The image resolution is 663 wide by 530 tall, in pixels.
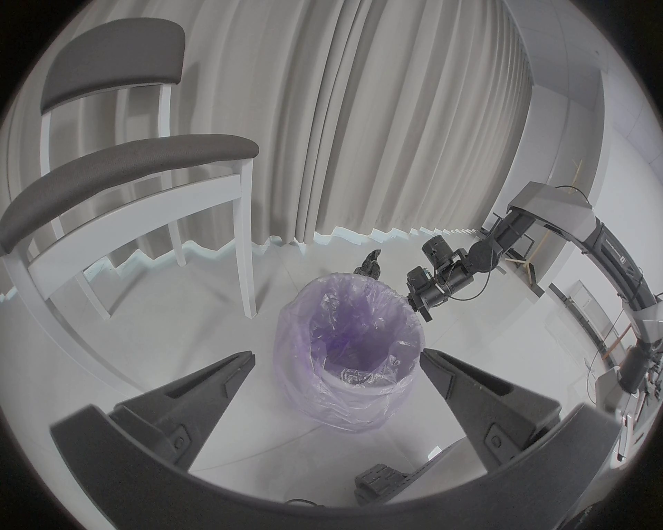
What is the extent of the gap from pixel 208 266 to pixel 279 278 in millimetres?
287

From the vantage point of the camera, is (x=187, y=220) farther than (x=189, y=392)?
Yes

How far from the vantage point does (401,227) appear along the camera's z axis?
1224 millimetres

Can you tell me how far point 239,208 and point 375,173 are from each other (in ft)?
2.468

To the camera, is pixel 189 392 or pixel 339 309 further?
pixel 339 309

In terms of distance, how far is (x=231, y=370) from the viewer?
2.77 inches

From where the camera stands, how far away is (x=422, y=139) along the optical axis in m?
0.783

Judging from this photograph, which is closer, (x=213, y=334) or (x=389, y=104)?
(x=213, y=334)

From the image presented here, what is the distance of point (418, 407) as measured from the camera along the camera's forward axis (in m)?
0.366

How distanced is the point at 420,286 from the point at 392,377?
205mm

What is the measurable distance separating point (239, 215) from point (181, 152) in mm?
173

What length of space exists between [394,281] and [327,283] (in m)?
0.556

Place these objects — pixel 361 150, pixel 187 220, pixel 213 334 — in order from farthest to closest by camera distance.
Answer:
pixel 361 150 > pixel 187 220 > pixel 213 334

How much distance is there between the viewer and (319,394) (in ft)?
0.637

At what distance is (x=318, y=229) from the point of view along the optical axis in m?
0.918

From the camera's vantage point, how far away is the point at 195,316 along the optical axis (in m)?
0.437

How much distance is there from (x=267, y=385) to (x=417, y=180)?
1263 mm

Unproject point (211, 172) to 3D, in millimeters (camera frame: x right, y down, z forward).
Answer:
(-392, -308, 480)

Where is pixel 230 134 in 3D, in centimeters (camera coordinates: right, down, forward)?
(-33.4, -44.0, 46.3)

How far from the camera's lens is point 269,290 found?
0.594 meters

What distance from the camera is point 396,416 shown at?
347 millimetres

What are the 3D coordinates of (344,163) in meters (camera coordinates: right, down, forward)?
(0.062, -0.449, 0.720)

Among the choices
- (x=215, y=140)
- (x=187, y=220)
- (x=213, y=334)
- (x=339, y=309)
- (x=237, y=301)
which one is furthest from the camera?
(x=187, y=220)
